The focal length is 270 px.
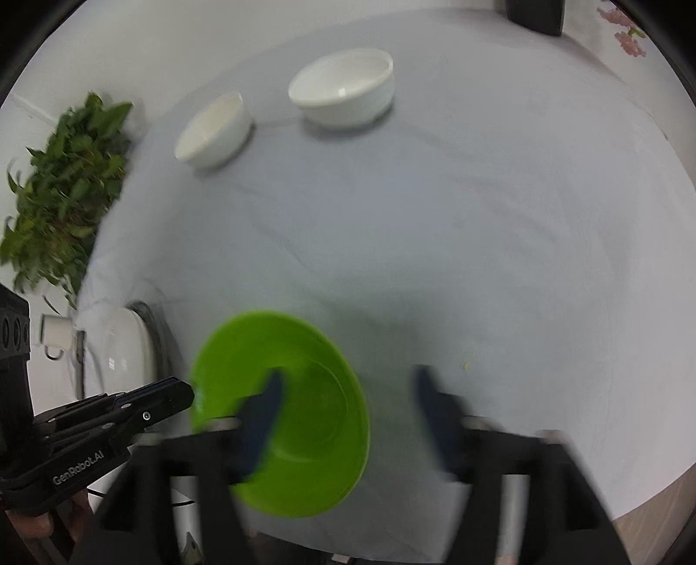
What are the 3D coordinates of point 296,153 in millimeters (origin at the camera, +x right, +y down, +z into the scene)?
(-56, -162, 258)

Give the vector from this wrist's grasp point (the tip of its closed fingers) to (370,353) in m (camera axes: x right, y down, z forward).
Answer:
(0.014, 0.000, 0.059)

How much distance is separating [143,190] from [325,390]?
0.549m

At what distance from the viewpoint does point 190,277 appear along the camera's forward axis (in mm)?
261

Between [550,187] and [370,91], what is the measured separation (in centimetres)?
18.1

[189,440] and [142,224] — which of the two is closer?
[189,440]

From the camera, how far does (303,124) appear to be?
271mm

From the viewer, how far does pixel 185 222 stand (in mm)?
295

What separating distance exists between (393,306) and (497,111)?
9.58 inches

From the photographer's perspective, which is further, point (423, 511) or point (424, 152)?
point (424, 152)

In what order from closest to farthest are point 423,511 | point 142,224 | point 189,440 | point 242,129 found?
1. point 189,440
2. point 423,511
3. point 242,129
4. point 142,224

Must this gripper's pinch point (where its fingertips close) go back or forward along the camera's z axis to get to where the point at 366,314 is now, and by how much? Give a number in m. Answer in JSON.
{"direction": "forward", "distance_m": 0.066}

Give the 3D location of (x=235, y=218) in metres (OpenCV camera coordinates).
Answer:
(-0.121, -0.089, 0.260)

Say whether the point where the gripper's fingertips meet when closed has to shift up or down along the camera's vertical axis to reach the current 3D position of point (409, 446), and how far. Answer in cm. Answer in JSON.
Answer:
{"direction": "down", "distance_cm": 6.5}

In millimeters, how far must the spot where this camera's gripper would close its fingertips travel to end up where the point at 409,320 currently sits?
73

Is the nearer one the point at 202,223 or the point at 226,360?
the point at 226,360

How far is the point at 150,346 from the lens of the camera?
0.203m

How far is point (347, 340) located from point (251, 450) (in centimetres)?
12.8

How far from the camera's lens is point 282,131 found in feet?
0.912

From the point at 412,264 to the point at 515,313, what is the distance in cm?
8.5

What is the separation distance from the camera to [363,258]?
0.205 meters

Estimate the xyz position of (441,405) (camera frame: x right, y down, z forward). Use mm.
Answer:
(34, 38, 88)

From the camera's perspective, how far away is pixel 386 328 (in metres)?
0.188

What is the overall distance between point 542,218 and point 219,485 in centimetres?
25.5

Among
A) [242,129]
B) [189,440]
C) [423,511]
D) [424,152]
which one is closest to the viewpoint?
[189,440]

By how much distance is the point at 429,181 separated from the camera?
20.3 cm

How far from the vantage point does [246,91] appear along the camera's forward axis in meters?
0.365
